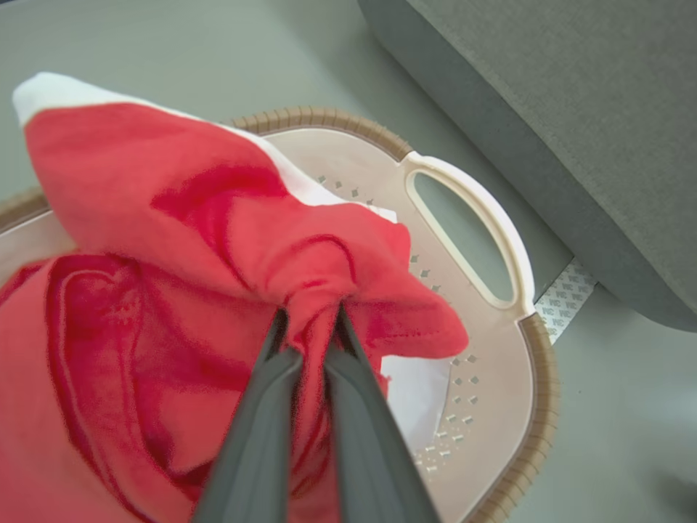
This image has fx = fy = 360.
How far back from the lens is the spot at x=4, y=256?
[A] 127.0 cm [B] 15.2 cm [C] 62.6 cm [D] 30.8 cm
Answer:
B
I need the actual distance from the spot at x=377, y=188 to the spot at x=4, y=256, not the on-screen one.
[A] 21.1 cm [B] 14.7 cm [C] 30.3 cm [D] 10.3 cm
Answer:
A
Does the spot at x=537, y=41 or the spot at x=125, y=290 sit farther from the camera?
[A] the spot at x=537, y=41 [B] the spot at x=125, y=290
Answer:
A
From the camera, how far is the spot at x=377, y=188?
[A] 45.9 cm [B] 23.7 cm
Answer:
B
